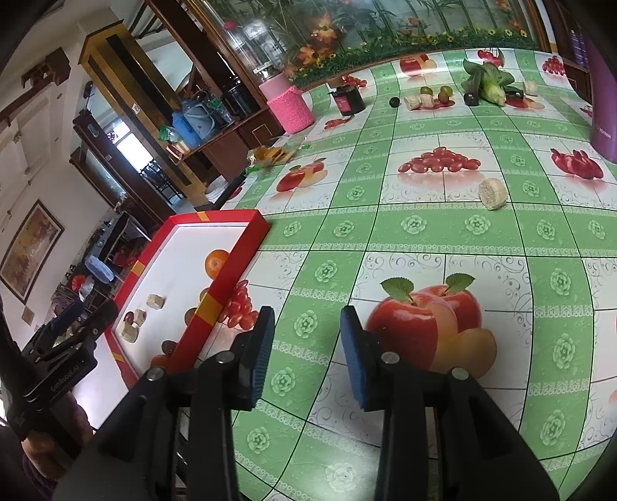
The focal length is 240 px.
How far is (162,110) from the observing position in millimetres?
1536

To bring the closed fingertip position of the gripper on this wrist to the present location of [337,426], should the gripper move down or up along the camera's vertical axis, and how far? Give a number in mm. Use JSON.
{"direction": "down", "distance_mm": 70}

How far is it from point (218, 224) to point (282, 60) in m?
1.305

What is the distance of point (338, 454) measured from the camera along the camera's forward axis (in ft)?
0.344

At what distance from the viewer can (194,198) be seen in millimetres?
2228

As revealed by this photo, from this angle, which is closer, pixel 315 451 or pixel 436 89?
pixel 315 451

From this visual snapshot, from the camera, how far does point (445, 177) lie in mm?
200

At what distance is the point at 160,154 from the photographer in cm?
180.0

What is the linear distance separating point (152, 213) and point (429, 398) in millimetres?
3985

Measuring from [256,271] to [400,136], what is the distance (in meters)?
0.265

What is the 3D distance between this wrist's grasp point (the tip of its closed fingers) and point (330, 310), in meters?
0.050

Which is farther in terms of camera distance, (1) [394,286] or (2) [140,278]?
(2) [140,278]

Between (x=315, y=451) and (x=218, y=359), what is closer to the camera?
(x=218, y=359)

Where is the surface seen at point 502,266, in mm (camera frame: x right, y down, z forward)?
(138, 8, 124)

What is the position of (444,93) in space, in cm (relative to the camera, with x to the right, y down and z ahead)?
(24.2, -28.1, 29.1)

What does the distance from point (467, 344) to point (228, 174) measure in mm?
1854

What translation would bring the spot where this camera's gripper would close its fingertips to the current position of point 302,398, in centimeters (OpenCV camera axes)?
(-0.3, 6.2, 1.1)

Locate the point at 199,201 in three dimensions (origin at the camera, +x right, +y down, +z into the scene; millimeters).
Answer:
(-1096, -543, 2227)

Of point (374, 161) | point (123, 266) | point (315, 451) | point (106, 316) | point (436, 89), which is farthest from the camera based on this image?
point (123, 266)

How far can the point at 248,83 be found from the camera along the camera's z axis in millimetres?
1171

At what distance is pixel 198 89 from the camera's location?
1533 millimetres

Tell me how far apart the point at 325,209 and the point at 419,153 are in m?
0.136

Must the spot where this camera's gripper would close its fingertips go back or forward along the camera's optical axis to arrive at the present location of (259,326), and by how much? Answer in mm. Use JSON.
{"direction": "back", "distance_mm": 27}

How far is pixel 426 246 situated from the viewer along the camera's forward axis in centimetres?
16.8

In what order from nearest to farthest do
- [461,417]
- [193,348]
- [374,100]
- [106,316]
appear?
[461,417], [106,316], [193,348], [374,100]

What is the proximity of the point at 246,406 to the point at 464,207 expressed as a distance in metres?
0.211

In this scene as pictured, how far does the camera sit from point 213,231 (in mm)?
343
